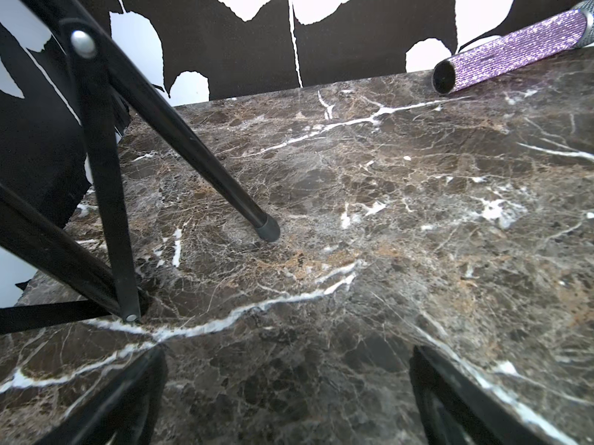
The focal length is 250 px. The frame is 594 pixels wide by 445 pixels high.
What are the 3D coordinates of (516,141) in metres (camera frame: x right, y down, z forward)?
(0.214, -0.074, 0.254)

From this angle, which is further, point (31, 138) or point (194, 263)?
point (31, 138)

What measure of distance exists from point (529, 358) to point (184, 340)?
0.677 ft

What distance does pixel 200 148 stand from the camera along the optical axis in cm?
12.6

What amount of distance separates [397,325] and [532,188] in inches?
6.63

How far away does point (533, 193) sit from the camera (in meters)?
0.215

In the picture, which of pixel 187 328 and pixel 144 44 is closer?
pixel 187 328

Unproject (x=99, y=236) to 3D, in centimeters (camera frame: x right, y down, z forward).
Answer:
(-18.8, 1.2, 22.9)

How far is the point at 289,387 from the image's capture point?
14.7 cm

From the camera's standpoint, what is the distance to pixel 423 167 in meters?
0.244

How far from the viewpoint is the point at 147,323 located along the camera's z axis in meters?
0.175

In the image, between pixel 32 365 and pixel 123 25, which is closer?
pixel 32 365

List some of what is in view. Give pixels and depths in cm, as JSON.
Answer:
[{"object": "glittery purple microphone", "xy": [512, 50], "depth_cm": 30.4}]

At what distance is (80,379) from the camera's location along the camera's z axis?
15.6 cm

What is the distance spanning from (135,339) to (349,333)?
0.145m

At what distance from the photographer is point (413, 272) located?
18.3 cm

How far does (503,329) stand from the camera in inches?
6.18

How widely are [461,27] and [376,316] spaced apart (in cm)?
39.5
